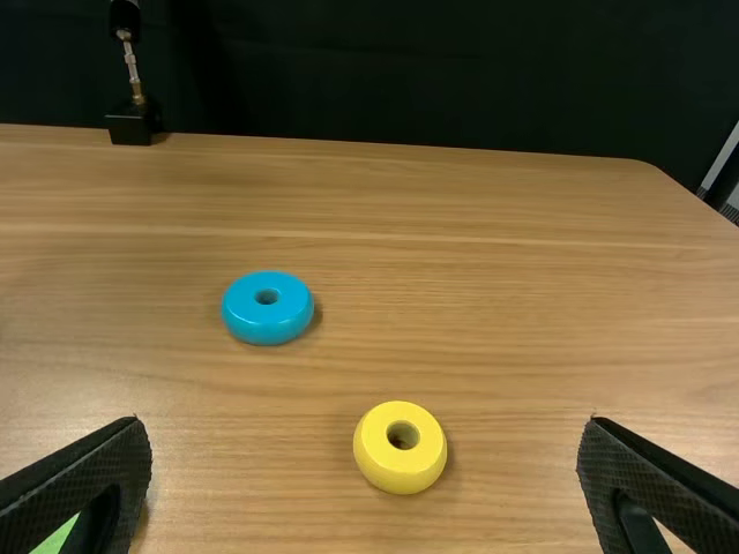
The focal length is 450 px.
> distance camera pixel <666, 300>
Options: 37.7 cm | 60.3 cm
37.7 cm
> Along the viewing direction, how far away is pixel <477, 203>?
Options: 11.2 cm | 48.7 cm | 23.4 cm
48.7 cm
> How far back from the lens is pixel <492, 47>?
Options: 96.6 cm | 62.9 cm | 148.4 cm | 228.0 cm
62.9 cm
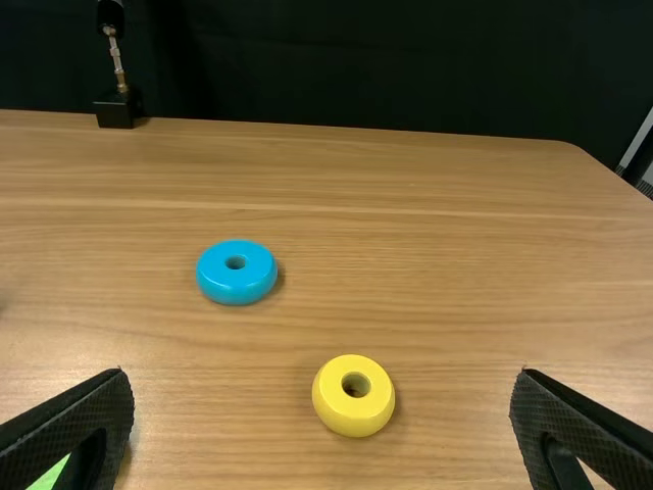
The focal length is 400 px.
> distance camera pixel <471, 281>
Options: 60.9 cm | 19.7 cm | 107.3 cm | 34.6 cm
34.6 cm
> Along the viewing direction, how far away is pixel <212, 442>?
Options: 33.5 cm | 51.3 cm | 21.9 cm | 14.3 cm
21.9 cm
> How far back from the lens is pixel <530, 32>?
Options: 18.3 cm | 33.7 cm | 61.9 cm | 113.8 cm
61.9 cm
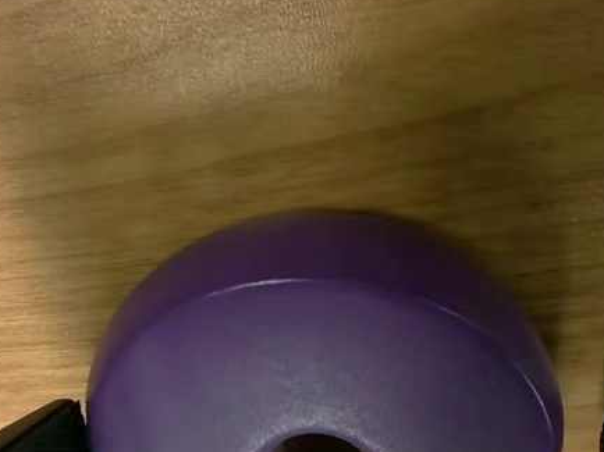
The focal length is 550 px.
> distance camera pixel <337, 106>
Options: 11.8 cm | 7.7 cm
7.7 cm
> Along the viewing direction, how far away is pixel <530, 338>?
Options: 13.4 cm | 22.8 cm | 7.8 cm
7.8 cm
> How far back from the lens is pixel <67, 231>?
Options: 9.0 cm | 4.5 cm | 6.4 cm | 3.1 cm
9.0 cm
